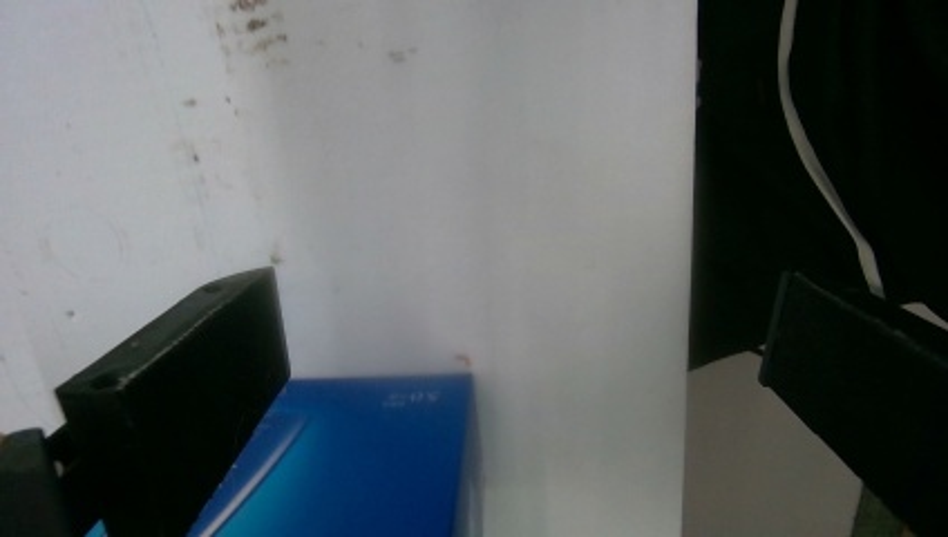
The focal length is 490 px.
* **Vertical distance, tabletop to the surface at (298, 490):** 107 mm
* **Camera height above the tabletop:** 289 mm
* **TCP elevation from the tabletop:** 183 mm
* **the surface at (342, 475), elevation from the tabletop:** 98 mm
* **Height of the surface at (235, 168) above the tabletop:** 0 mm
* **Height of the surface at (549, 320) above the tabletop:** 0 mm
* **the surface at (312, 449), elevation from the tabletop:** 78 mm
